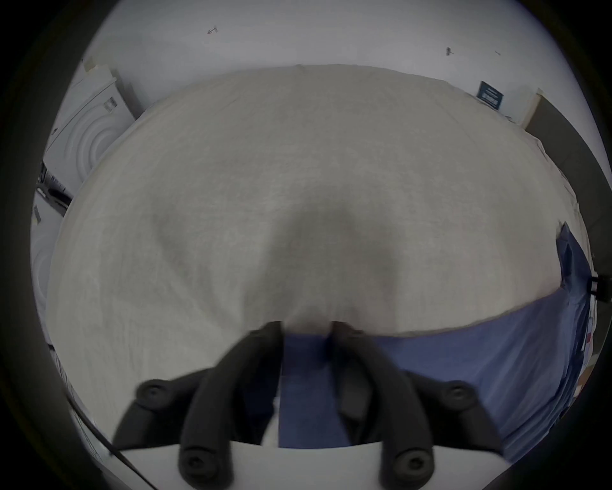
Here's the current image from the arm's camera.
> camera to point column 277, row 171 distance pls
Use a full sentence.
The z-distance from the camera to point column 277, row 171 is 16.3 cm.
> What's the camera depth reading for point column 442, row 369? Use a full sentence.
Point column 442, row 369 appears at a camera distance of 8.6 cm.
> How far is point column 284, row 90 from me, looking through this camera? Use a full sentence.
Point column 284, row 90 lies at roughly 27.0 cm from the camera.
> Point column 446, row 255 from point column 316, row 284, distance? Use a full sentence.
A straight line from point column 446, row 255 to point column 316, row 284 would be 11.1 cm long.
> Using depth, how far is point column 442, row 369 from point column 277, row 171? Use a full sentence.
As the crow flies, point column 442, row 369 to point column 277, row 171 is 22.0 cm.
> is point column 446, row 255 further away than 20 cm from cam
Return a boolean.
false
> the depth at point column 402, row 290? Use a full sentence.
The picture puts point column 402, row 290 at a depth of 11.3 cm.
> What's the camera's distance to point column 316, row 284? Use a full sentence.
The distance between the lens and point column 316, row 284 is 11.9 cm.
